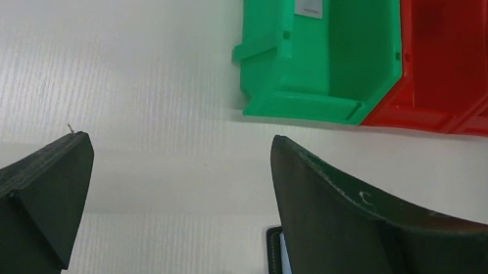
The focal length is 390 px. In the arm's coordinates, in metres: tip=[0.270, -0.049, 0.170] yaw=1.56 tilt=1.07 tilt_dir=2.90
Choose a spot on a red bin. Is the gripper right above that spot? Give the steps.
Red bin: at (447, 81)
Going straight down, the gripper lands at: (109, 144)
Error right in the image ~ 0.336 m
Error up in the image ~ 0.067 m
Image right, in the arm's axes = (cos(yaw), sin(yaw)) = (cos(1.56), sin(1.56)) = (0.011, 1.000)
Image up, in the arm's axes = (-sin(yaw), cos(yaw)) = (-1.000, 0.011)
Move = error right * image right + error up * image up = 0.336 * (0.011, 1.000) + 0.067 * (-1.000, 0.011) = (-0.063, 0.337) m
Goal = tip + move = (0.270, -0.049) + (-0.063, 0.337) = (0.207, 0.288) m
Distance to move = sqrt((-0.063)**2 + 0.337**2) = 0.343 m
Lined up (within 0.02 m)? 0.343 >= 0.02, so no
